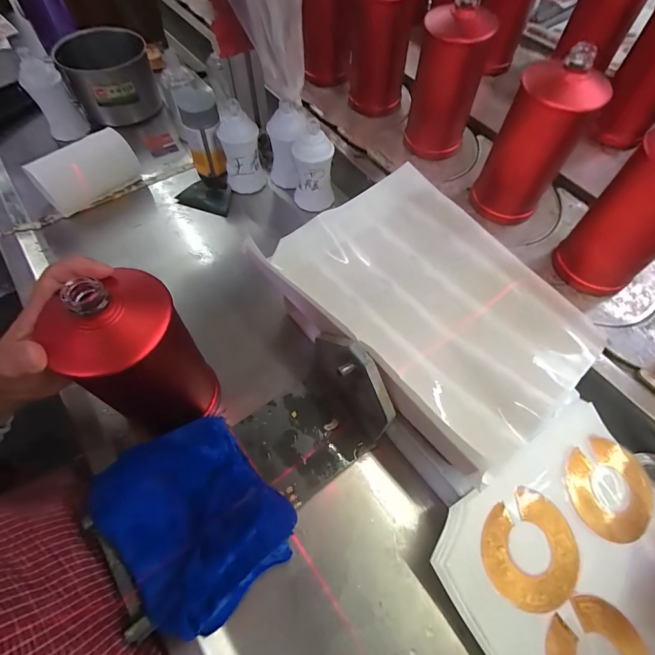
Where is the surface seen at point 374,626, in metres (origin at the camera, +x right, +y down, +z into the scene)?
(0.039, 0.248, 0.305)

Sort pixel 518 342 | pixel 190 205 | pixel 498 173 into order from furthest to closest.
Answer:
pixel 190 205, pixel 498 173, pixel 518 342

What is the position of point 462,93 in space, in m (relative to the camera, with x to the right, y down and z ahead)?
(0.180, -0.311, 0.489)

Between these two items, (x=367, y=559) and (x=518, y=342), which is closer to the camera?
(x=367, y=559)

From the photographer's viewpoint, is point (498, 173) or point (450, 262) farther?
point (498, 173)

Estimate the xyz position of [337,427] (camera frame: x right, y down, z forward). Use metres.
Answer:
(0.010, 0.102, 0.376)

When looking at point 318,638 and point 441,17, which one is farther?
point 441,17

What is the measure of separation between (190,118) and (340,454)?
19.02 inches

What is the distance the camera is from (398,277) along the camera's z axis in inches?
16.10

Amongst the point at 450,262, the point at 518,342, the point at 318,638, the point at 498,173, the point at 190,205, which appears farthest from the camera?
the point at 190,205

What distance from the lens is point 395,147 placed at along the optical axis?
605 mm

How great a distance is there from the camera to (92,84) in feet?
1.845

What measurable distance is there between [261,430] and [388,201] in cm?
31.0

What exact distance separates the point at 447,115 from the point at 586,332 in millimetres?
344

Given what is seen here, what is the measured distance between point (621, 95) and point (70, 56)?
0.885 metres

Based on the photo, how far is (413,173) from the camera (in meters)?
0.483

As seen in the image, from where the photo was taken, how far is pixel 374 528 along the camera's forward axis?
13.32 inches

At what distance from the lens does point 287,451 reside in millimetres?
361

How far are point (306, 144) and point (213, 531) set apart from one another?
449 mm

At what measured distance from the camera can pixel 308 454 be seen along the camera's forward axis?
1.181 ft

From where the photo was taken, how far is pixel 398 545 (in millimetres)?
334

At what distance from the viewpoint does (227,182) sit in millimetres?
555

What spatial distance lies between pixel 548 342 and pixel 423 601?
0.873 ft
